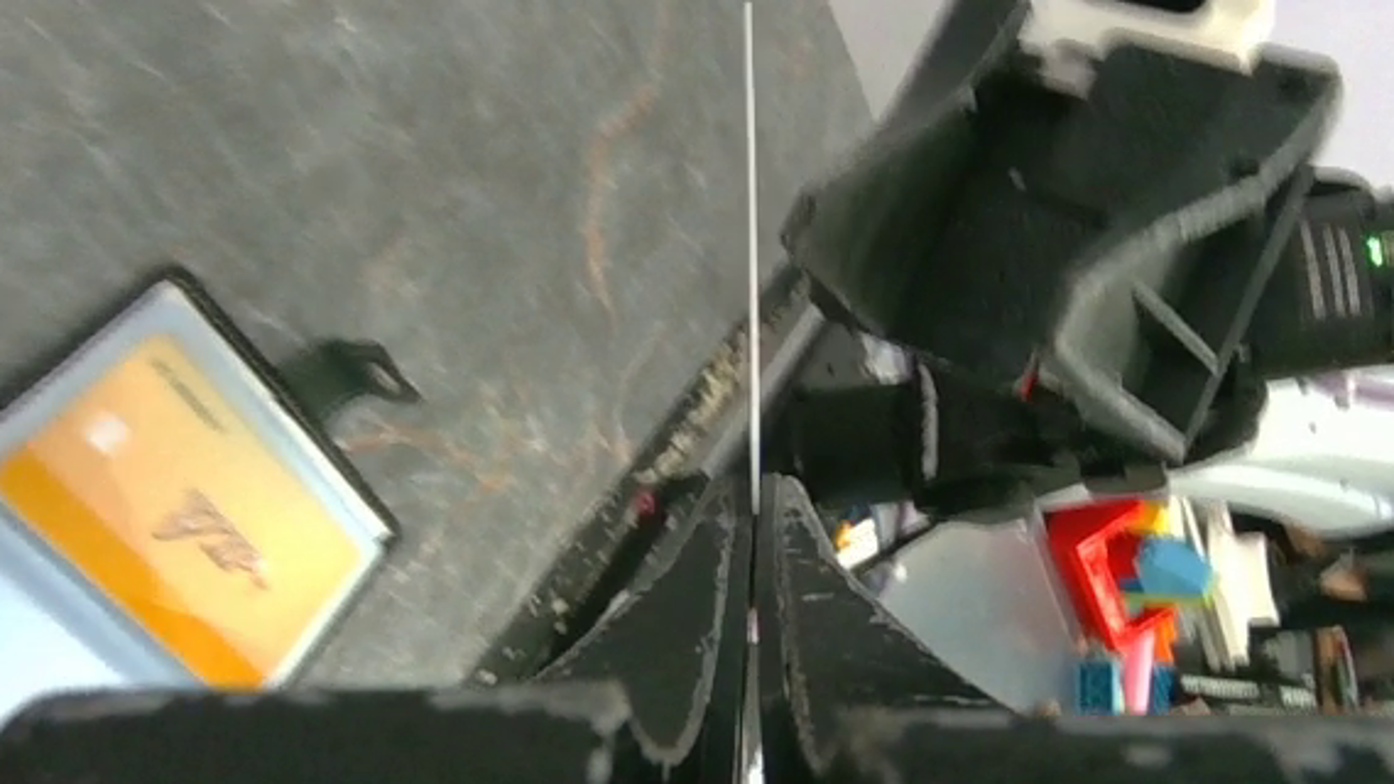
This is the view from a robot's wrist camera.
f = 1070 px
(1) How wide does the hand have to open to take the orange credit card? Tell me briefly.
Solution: Probably around 0.053 metres.
